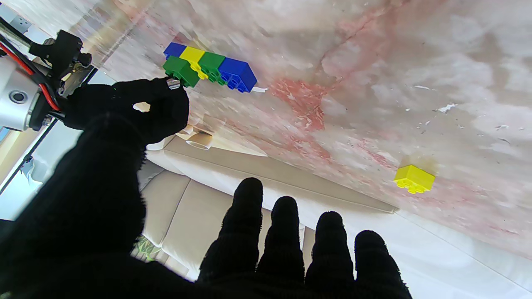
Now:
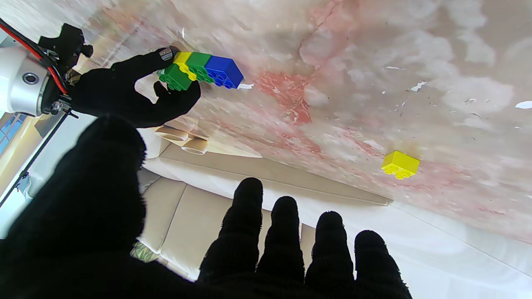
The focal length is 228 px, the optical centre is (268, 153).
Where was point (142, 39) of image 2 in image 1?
[153, 34]
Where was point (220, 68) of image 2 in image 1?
[235, 72]
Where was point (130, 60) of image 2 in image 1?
moved
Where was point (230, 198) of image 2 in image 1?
[232, 196]
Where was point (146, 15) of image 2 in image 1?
[159, 12]
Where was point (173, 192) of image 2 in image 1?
[176, 186]
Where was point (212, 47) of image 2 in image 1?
[228, 49]
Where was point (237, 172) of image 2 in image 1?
[241, 170]
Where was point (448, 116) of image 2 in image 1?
[474, 138]
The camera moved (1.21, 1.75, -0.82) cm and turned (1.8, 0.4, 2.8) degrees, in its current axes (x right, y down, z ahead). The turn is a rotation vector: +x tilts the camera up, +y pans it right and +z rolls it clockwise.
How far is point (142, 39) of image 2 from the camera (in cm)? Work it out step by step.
Match in image 1: (153, 34)
Lens distortion: small
Corrected for the turn = (153, 34) rotated by (-1.8, -0.4, -2.8) degrees = (147, 48)
Parallax in y = 48 - 39 = 9 px, too small to triangulate
Depth ≈ 30.2 cm
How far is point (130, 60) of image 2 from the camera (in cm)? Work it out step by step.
Match in image 1: it moved, so can't triangulate
Depth ≈ 28.0 cm
